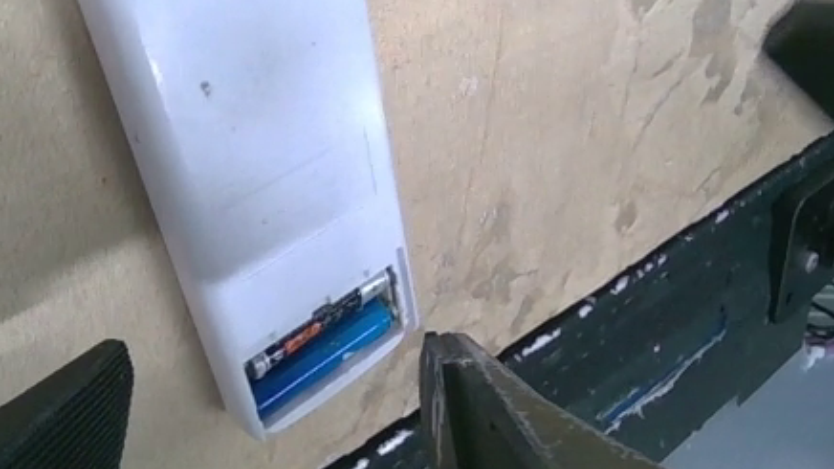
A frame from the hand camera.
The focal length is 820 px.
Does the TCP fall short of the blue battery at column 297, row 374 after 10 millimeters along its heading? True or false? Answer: True
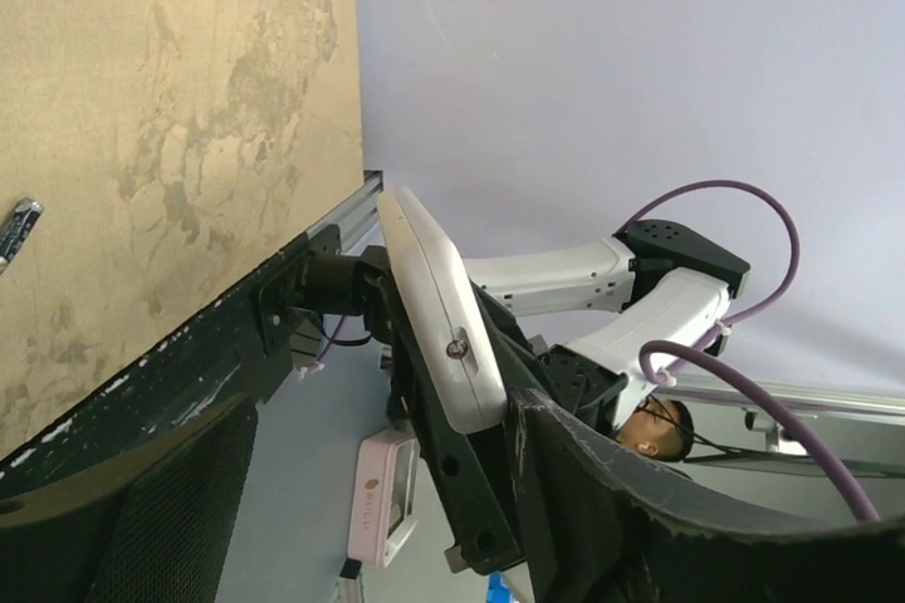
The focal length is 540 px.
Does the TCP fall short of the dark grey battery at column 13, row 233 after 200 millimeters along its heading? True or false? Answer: False
